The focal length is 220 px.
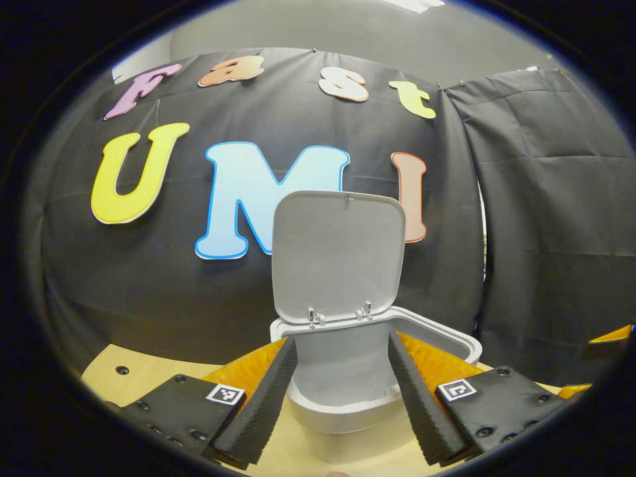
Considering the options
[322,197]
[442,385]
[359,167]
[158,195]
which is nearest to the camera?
[442,385]

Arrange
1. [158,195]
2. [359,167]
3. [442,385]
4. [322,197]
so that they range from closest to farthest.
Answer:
[442,385] < [322,197] < [158,195] < [359,167]

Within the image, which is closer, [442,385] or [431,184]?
[442,385]

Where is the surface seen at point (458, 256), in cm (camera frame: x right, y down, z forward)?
(57.5, 8.2, 73.0)

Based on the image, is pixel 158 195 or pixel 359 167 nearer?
pixel 158 195

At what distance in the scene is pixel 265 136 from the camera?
533mm

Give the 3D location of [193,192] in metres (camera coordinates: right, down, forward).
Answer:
(-0.326, -0.135, 0.474)

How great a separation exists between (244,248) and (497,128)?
1.225m

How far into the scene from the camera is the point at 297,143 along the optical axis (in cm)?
56.1

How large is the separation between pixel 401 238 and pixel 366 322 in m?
0.177

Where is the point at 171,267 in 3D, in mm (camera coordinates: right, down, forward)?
(-380, 82, 450)

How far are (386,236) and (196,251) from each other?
0.438 metres

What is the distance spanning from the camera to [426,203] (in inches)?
27.70

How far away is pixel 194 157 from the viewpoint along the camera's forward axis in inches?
18.62

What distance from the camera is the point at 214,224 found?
0.482m

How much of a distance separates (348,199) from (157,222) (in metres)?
0.487

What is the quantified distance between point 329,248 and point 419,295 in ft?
1.784

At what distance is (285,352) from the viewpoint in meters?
0.120

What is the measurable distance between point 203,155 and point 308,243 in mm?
441

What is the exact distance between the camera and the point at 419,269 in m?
0.680

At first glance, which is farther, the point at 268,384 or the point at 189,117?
the point at 189,117

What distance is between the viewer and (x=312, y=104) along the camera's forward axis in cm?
57.9

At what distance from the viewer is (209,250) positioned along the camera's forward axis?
476 mm
